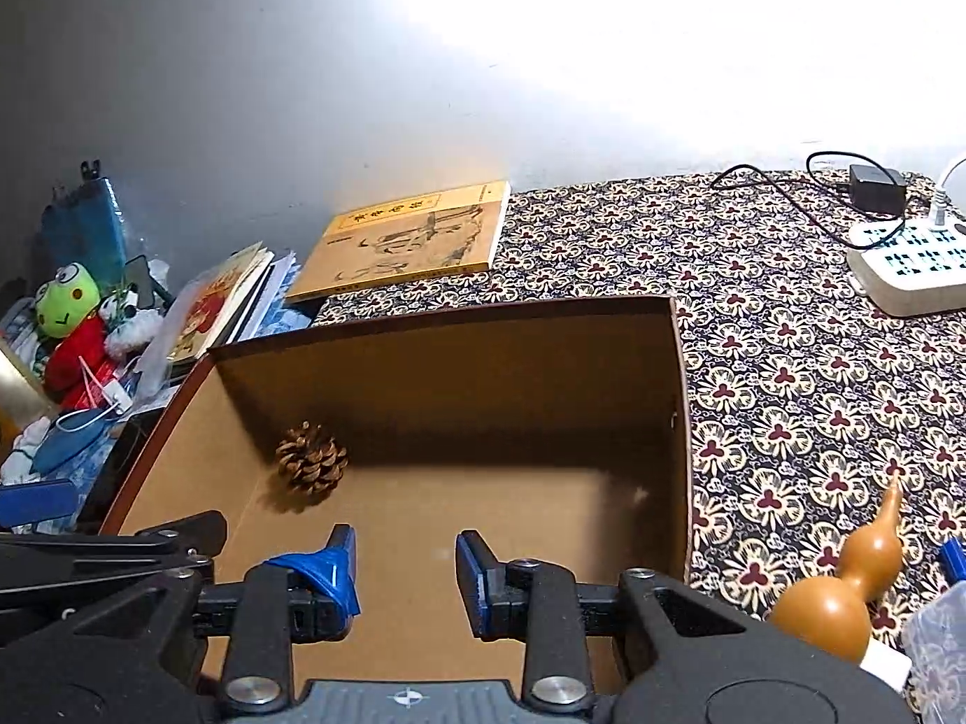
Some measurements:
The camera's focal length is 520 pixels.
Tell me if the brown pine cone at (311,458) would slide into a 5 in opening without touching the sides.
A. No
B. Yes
B. Yes
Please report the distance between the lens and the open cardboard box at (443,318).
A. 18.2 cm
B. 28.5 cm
B. 28.5 cm
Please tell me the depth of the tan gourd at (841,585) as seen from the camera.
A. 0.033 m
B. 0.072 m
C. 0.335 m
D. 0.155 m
D. 0.155 m
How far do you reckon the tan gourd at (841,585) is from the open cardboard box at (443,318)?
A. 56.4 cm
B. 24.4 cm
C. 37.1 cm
B. 24.4 cm
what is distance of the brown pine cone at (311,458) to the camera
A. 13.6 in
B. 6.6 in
A. 13.6 in
